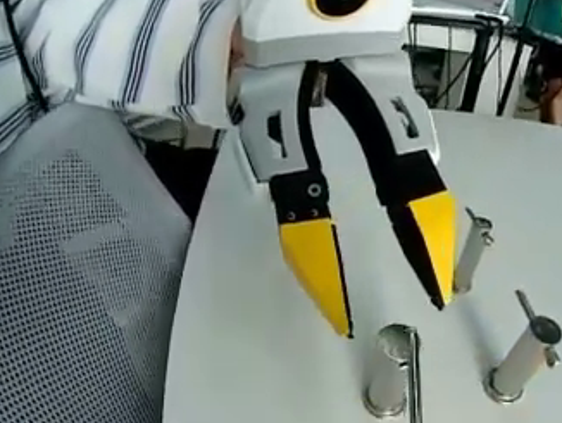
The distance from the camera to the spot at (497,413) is 16.2 centimeters.
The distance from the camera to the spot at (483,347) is 20.1 centimeters.
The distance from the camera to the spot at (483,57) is 70.5 centimeters.
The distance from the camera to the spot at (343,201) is 34.6 centimeters.
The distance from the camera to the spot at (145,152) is 82.2 centimeters.
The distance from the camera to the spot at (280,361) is 21.4 centimeters.
